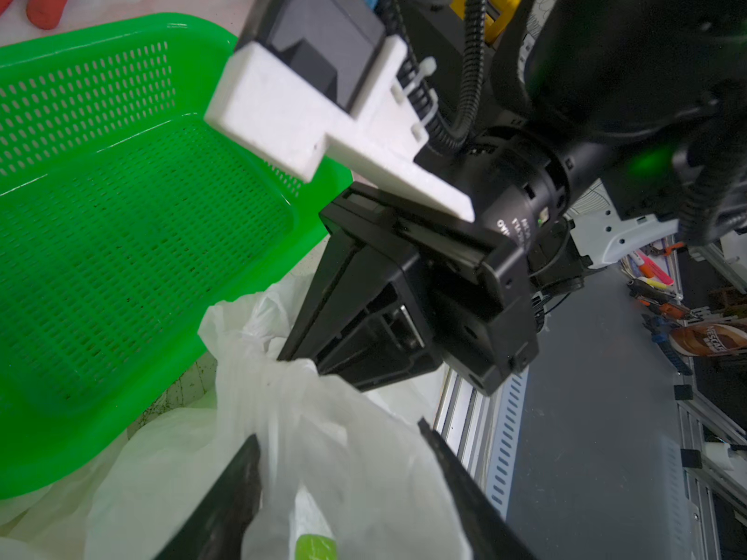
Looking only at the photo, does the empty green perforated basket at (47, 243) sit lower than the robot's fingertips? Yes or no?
No.
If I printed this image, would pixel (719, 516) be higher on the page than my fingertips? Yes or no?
No.
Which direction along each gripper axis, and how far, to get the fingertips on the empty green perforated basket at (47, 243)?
Shift 0.275 m left, 0.021 m down and 0.209 m forward.
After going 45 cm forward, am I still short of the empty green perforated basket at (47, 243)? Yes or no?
No
